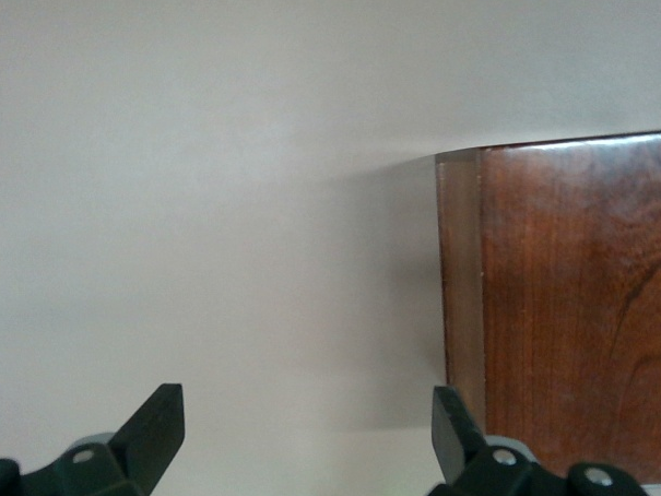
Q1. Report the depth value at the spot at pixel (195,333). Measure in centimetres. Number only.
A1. 63.9

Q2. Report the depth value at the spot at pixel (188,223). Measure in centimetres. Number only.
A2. 60.9

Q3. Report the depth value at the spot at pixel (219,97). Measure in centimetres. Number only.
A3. 57.3

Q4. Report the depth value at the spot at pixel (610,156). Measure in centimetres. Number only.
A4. 35.7

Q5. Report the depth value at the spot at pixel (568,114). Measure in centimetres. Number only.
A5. 54.9

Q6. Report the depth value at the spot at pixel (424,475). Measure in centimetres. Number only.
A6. 66.0

